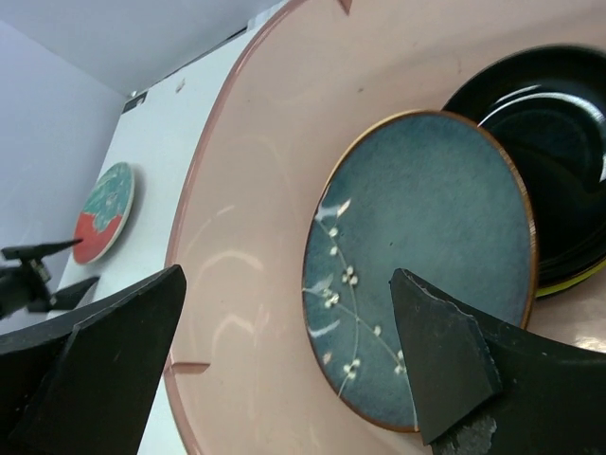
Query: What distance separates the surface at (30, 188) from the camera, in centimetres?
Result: 79.8
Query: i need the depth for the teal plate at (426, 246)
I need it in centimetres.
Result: 23.8
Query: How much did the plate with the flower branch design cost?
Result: I can't tell the plate's price from the photo.
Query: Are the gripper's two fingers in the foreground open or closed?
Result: Open, with a wide gap
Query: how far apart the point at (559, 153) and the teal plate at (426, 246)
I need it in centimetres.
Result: 10.7
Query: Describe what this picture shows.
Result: A gripper's dark fingers reach toward a blue-green plate with a white flower branch design, which sits beside black glossy dishware in a large pinkish basin, with a red and teal plate off to the left on a white surface.
